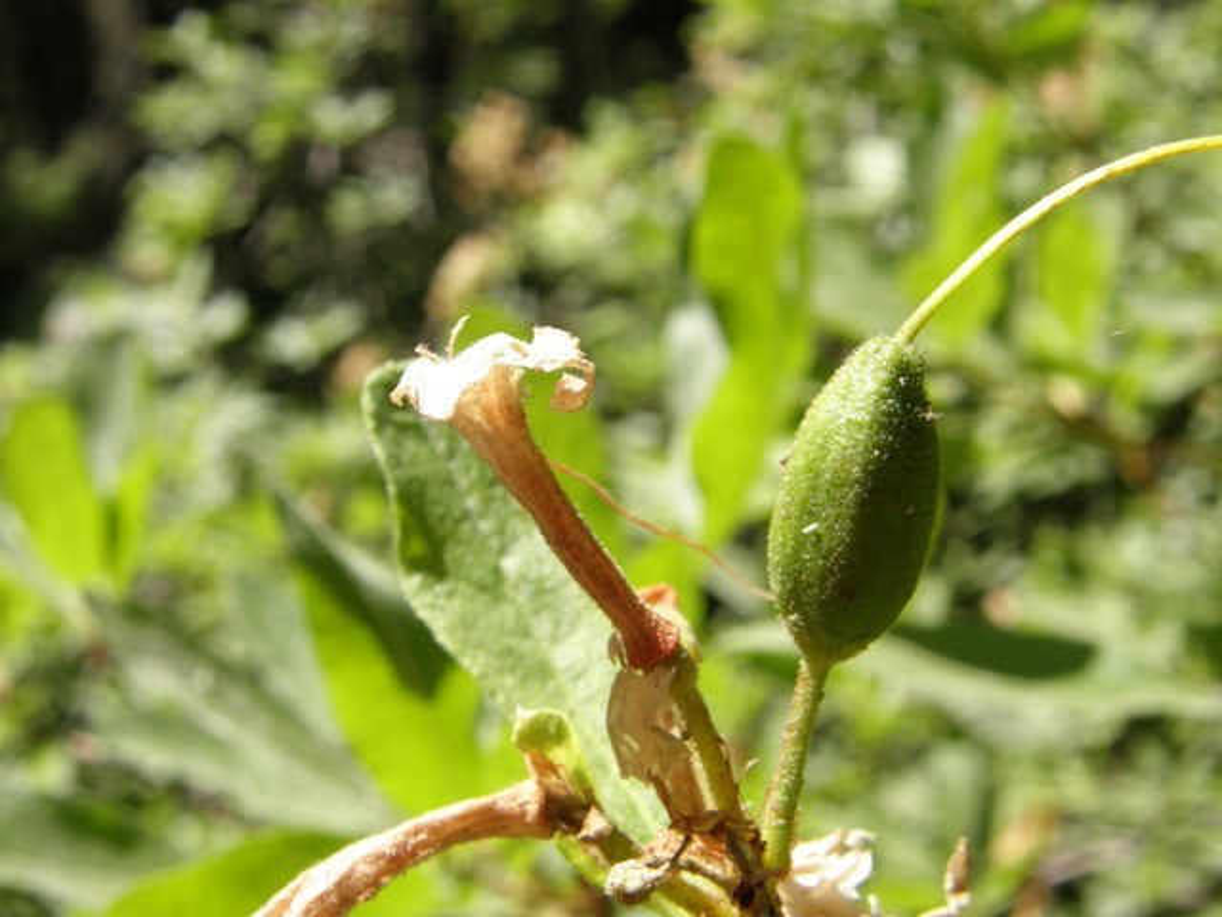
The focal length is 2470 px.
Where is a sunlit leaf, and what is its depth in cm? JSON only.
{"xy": [495, 587], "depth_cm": 10.5}
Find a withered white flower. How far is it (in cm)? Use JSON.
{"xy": [527, 470], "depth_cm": 8.7}
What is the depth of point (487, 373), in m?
0.09
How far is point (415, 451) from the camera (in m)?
0.11
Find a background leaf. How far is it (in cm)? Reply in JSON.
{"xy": [747, 318], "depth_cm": 13.5}
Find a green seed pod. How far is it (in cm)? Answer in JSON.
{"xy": [856, 503], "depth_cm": 8.5}
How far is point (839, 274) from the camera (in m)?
0.17
